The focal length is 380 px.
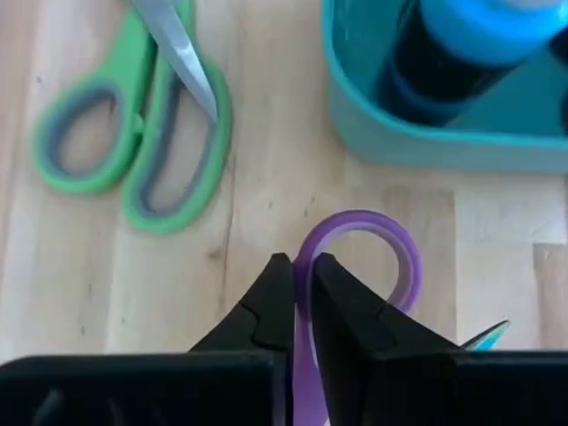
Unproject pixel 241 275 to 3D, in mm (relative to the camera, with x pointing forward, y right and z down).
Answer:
(150, -16, 24)

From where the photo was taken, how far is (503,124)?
0.155 m

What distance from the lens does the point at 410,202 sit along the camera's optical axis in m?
0.154

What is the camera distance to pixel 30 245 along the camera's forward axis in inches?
5.95

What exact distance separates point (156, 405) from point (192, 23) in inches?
6.27

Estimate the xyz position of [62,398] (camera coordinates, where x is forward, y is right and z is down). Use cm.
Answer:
(3.4, -2.0, 1.7)

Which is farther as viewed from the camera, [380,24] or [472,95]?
[380,24]

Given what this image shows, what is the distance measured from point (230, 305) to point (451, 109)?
0.106 m

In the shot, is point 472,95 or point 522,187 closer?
point 472,95

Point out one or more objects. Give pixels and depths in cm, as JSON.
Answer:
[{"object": "purple-handled scissors", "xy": [361, 256], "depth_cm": 15.2}]

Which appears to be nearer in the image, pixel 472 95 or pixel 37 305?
pixel 472 95

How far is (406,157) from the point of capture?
0.455 feet

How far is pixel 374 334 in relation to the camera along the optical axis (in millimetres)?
64

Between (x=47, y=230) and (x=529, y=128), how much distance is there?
0.197 meters

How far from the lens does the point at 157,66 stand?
0.499 ft

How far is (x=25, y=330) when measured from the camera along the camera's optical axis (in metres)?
0.148

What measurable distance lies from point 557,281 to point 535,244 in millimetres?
16

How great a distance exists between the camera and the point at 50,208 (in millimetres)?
153
